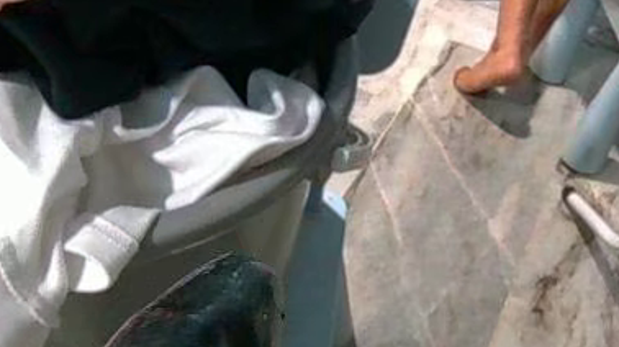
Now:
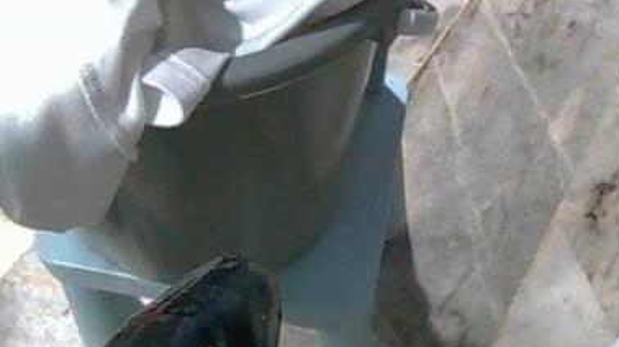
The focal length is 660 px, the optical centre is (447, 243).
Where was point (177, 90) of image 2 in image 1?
[102, 255]
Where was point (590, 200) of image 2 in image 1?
[535, 295]
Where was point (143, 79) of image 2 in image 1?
[65, 246]
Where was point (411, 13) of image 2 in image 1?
[345, 151]
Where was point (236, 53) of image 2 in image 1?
[166, 206]
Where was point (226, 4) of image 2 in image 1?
[155, 155]
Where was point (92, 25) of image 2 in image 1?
[9, 195]
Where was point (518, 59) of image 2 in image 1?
[454, 161]
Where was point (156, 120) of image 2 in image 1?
[79, 286]
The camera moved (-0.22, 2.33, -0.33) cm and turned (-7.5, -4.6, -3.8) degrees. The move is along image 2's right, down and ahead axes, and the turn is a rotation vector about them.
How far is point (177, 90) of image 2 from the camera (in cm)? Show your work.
In image 1: (102, 255)
Lens distortion: small
With the camera's turn undone = (102, 255) rotated by (7.5, 4.6, 3.8) degrees = (167, 149)
Disparity in y = 149 - 90 = 59 px
Pixels from centre = 149 - 243 = -94 px
Depth = (focal length * move down - pixels from centre * move ahead) / disparity = (660 * 2.33 - (-94) * (-0.33)) / 59 = (1537.8 - 31.02) / 59 = 1506.78 / 59 = 25.5 cm
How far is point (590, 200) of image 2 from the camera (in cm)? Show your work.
In image 1: (535, 295)
Lens distortion: small
With the camera's turn undone = (535, 295) rotated by (7.5, 4.6, 3.8) degrees = (589, 216)
Disparity in y = 216 - 200 = 16 px
Pixels from centre = 216 - 243 = -27 px
Depth = (focal length * move down - pixels from centre * move ahead) / disparity = (660 * 2.33 - (-27) * (-0.33)) / 16 = (1537.8 - 8.91) / 16 = 1528.89 / 16 = 95.6 cm
